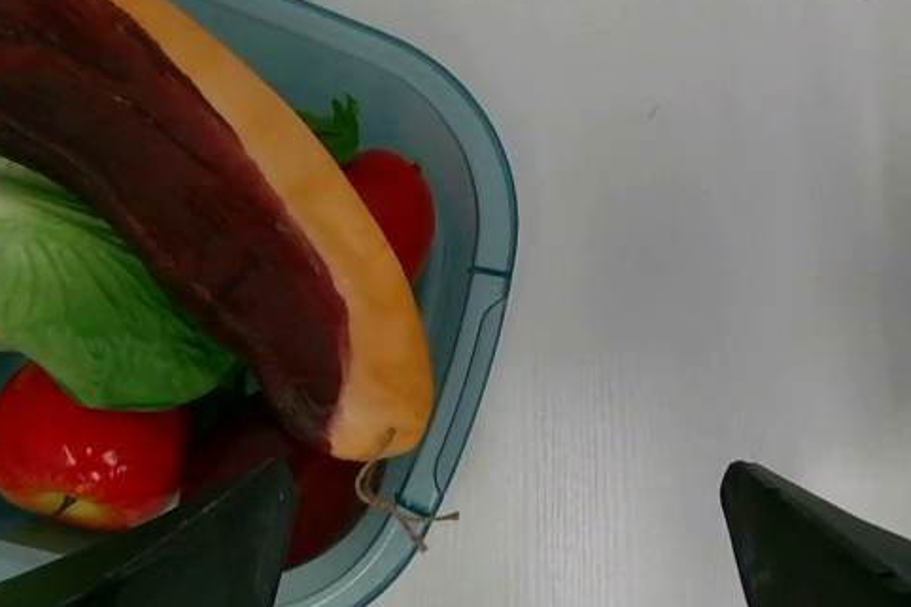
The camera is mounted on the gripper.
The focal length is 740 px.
**Going by the picture, should the bowl at (316, 55) be shifted left or right to make it more off-centre?**
left

**From the camera's own point of view, is the bowl at (316, 55) toward its left or right?**
left

**For the slowest grab of the green leaf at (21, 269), should the gripper parked at the left or right edge of the picture be used?**
right

**Laying a cloth over one half of the frame, right or left, which half leaves the green leaf covered?**
left

